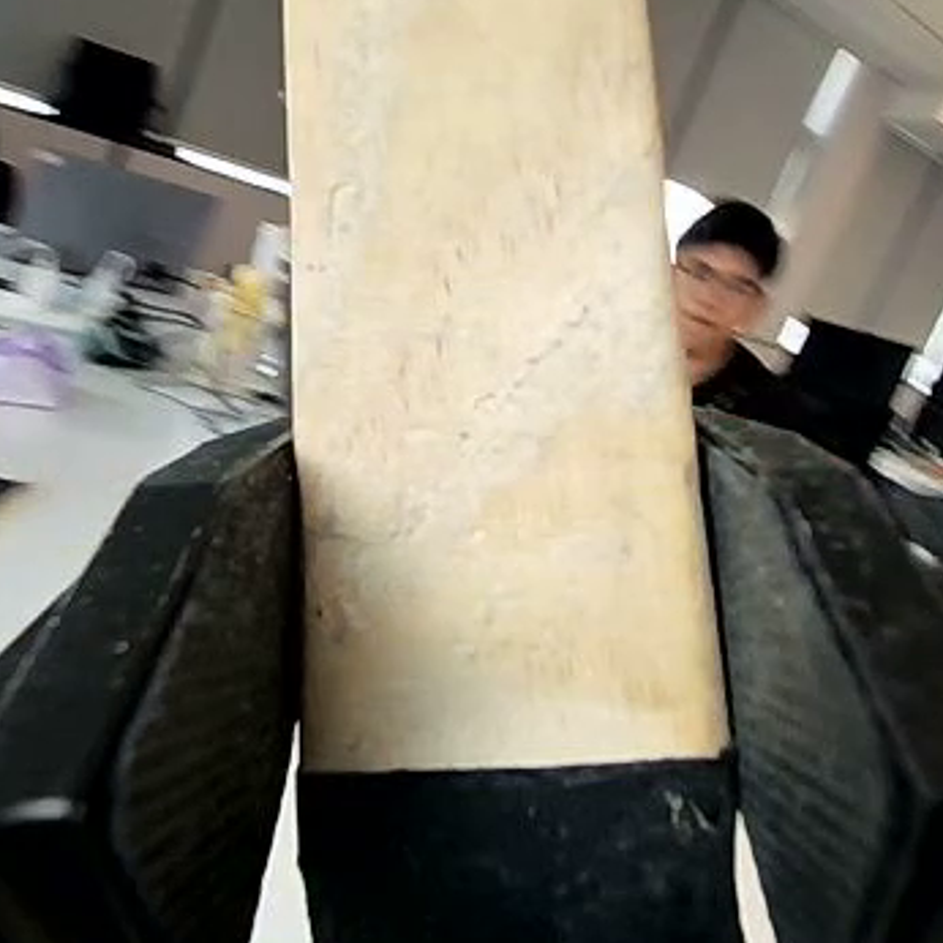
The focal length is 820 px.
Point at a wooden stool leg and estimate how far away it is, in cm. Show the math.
Pixel: (481, 80)
Opposite edges: (292, 338), (670, 318)
Span in pixels = sqrt((670 - 292)^2 + (338 - 318)^2) = 379 px
True span: about 3.8 cm
Distance = focal length * true span / span in pixels = 820 * 3.8 / 379 = 8.2 cm
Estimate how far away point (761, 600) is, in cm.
6.9
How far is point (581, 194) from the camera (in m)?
0.08
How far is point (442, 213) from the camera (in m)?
0.08
